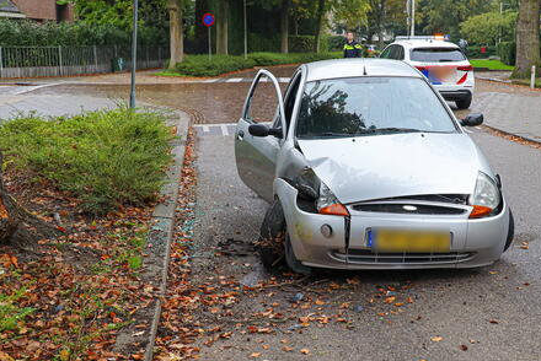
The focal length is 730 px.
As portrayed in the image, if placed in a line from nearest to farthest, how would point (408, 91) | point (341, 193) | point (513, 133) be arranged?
point (341, 193)
point (408, 91)
point (513, 133)

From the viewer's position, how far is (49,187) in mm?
7070

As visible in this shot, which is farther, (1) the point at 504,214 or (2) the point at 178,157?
(2) the point at 178,157

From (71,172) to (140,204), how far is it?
0.73 meters

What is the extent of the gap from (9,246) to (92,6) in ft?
127

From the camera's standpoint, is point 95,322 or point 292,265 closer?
point 95,322

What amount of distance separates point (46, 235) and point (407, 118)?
2.99 m

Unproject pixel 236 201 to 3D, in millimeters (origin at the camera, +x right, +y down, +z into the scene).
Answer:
(-361, 233, 7903)

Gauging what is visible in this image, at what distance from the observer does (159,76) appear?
3188 cm

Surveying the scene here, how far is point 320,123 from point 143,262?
184 cm

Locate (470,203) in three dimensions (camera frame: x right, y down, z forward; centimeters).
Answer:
(137, 16, 490)

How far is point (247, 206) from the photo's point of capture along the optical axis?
7.66m

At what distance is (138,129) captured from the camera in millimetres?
9134

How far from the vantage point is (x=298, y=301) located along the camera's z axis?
15.8ft

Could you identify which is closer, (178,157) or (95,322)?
(95,322)

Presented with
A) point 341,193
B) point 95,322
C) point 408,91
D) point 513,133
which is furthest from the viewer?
point 513,133

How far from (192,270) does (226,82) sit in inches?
933

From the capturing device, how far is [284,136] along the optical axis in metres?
6.07

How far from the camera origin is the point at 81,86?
2650 cm

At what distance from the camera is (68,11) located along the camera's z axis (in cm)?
4986

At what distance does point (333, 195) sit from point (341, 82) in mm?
1758

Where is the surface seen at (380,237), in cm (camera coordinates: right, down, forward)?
(73, 38, 479)

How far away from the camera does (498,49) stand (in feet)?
192
